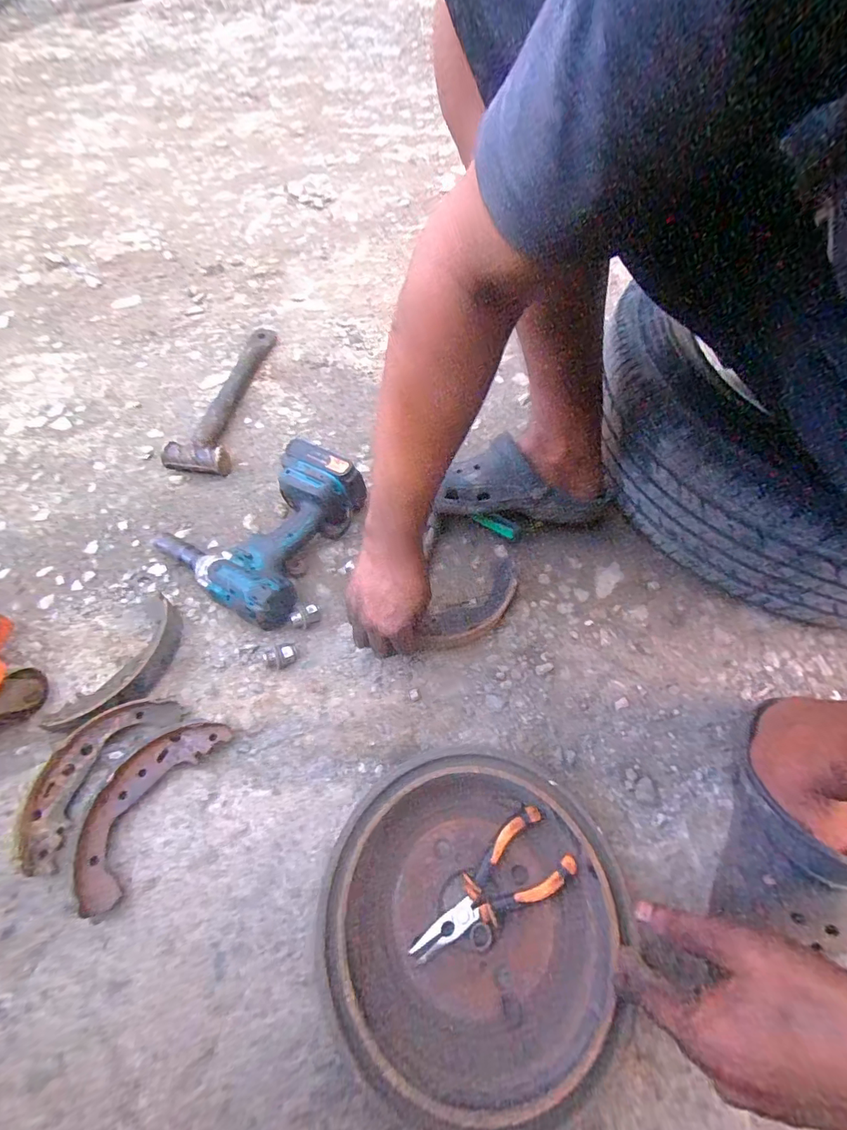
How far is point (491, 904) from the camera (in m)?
0.368
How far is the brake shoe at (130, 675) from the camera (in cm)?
51.2
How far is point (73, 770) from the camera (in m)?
0.430
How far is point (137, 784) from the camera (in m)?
0.423
